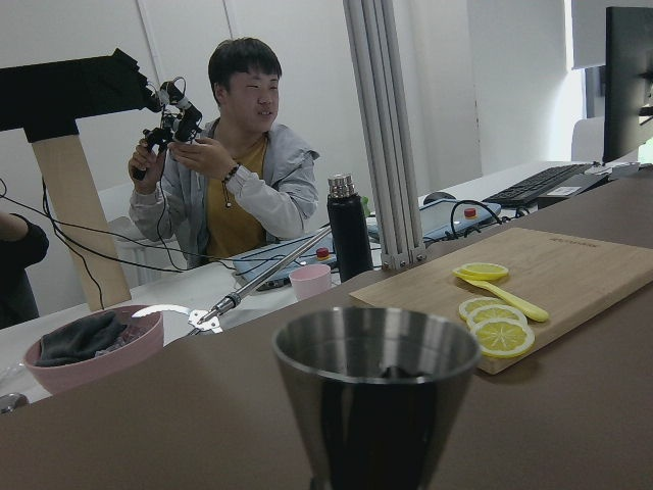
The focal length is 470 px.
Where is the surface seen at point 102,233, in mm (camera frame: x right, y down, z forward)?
(-506, -33, 1070)

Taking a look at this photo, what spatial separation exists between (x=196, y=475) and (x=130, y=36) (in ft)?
7.681

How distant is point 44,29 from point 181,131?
1.415 m

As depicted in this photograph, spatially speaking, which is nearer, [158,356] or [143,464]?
[143,464]

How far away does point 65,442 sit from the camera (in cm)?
44.7

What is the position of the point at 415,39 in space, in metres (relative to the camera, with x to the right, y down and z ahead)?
(0.494, -1.161, 2.643)

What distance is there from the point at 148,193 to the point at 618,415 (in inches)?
45.15

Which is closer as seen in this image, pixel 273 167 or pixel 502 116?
pixel 273 167

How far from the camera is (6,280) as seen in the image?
4.281 ft

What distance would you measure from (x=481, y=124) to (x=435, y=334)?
8.235 feet

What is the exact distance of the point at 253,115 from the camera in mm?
1316

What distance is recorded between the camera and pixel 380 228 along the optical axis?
701 millimetres

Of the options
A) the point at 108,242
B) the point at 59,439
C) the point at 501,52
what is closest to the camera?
the point at 59,439

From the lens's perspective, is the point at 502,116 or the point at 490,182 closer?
the point at 490,182

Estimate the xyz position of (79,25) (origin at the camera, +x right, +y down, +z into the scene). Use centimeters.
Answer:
(-111.2, -99.9, 211.9)

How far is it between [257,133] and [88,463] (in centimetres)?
109.8

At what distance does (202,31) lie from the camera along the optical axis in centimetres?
238.4

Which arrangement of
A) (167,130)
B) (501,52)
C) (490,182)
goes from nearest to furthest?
1. (167,130)
2. (490,182)
3. (501,52)

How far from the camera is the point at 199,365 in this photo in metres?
0.543

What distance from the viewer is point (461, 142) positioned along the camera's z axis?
2608mm

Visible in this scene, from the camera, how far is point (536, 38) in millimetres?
2658

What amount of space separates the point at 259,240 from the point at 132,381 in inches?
36.75

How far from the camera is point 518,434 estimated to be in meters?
0.358
